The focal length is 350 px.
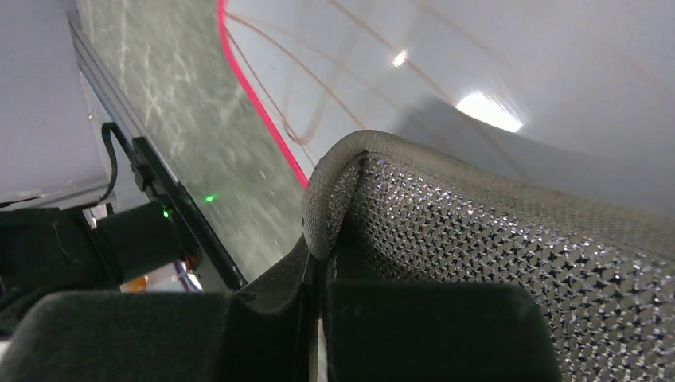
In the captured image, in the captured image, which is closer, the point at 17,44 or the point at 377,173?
the point at 377,173

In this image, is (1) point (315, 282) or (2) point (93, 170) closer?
(1) point (315, 282)

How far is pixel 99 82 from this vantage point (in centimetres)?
40.8

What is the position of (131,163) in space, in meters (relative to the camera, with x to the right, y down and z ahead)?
(-0.218, -0.027, 0.352)

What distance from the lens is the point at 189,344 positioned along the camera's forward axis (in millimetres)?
30

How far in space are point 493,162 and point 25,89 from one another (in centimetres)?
56.8

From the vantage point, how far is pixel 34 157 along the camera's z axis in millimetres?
501

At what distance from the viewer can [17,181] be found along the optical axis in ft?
1.67

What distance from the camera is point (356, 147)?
10.2 centimetres

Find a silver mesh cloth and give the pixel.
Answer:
[509,247]

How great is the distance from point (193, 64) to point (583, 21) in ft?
0.69

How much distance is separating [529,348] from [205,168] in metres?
0.26

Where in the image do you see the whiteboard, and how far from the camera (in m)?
[542, 55], 0.082 m

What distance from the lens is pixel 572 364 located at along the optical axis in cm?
8.1

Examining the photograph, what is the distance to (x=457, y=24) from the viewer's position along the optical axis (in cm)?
9.3

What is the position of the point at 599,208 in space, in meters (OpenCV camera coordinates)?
(0.058, 0.004, 0.077)

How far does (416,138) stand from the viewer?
115 mm

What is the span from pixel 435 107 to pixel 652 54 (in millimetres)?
51

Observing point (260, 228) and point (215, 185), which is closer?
point (260, 228)
